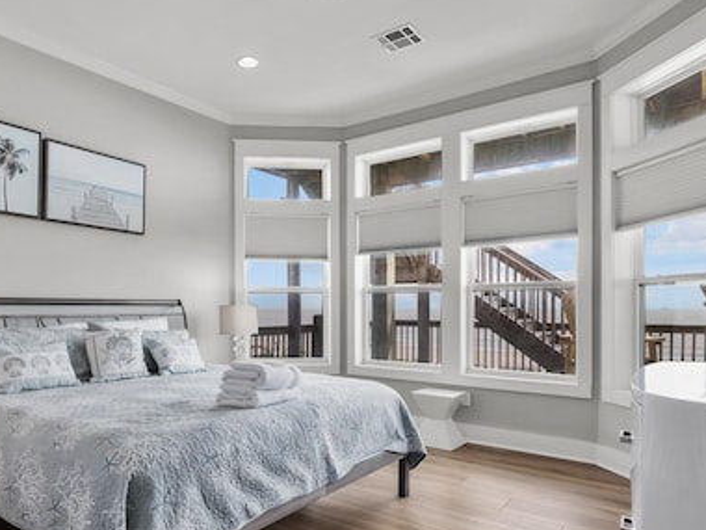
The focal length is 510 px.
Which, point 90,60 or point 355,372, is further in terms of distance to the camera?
point 355,372

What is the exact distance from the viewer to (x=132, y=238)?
13.4ft

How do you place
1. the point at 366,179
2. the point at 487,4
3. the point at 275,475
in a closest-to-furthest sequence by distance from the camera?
1. the point at 275,475
2. the point at 487,4
3. the point at 366,179

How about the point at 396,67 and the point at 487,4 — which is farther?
the point at 396,67

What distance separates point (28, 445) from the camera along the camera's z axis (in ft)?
6.00

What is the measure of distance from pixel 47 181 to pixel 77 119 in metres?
0.57

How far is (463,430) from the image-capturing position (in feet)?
14.8

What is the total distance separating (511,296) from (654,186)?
4.30 ft

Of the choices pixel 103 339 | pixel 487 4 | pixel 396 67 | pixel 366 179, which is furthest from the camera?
pixel 366 179

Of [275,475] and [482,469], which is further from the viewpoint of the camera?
[482,469]

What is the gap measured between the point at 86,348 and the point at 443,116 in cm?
356

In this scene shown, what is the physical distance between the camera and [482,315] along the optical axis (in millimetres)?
4725

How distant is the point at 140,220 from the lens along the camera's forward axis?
4.12 meters

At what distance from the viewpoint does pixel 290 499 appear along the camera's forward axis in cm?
211

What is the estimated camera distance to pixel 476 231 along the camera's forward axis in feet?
15.4

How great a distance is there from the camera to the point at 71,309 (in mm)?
3516

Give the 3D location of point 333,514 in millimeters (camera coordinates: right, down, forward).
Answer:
(-115, 1396, 2767)

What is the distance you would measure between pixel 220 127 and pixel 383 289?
226 cm

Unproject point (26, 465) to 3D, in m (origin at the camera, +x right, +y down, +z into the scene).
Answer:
(-1.28, 0.79, 1.79)

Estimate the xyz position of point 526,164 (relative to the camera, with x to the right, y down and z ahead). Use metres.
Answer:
(1.39, -0.81, 4.62)

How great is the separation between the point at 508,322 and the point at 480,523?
2171 millimetres

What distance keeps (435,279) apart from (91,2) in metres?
3.48

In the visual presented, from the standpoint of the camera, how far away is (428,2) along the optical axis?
3.54 m
